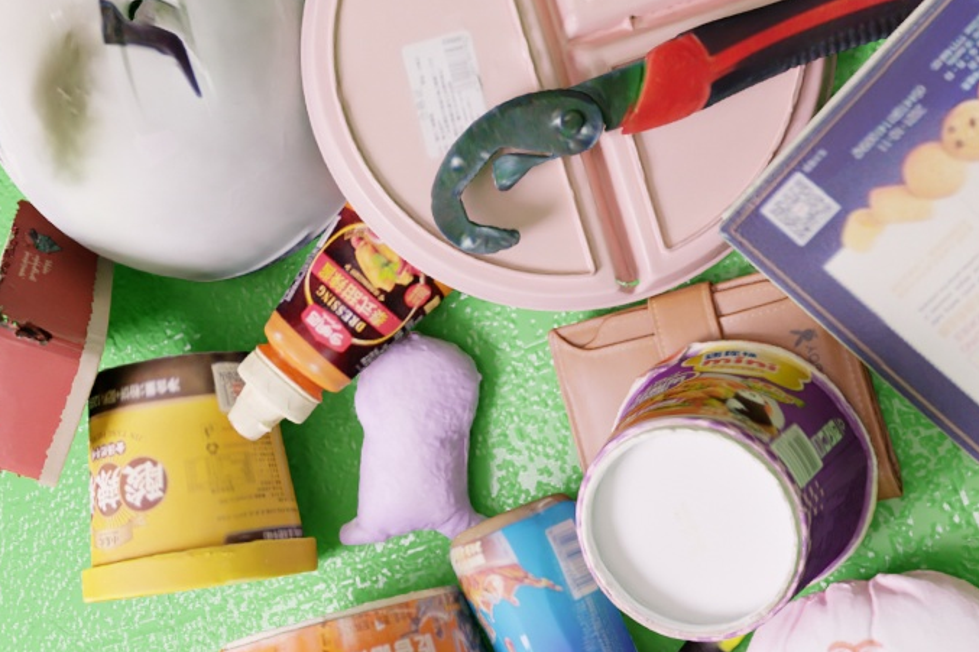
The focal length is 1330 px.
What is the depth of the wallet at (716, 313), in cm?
58.0
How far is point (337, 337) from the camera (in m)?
0.597
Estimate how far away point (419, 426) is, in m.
0.630
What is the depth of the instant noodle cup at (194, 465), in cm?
67.8
